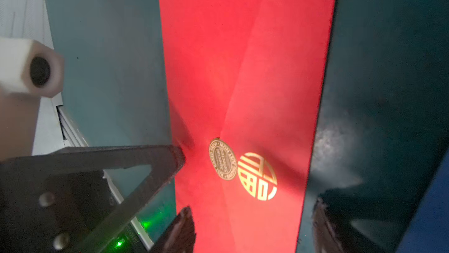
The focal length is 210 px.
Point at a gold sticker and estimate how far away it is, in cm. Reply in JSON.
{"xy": [222, 155], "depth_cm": 12.6}
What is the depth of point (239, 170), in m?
0.119
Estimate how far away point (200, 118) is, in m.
0.132
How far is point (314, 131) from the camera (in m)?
0.086
